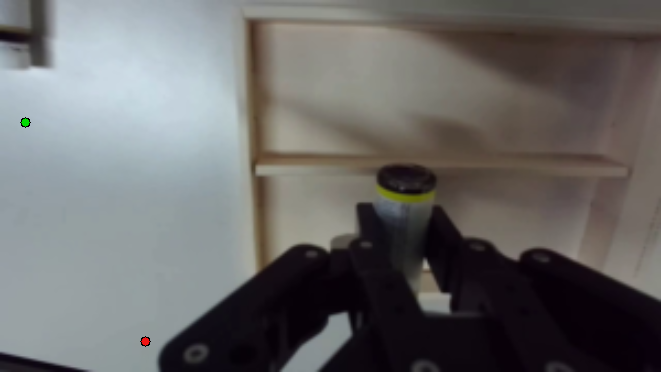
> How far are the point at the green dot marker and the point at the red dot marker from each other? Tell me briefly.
approx 16.9 cm
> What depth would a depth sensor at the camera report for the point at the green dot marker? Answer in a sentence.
That's 22.5 cm.
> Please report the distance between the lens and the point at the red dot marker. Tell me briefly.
28.3 cm.
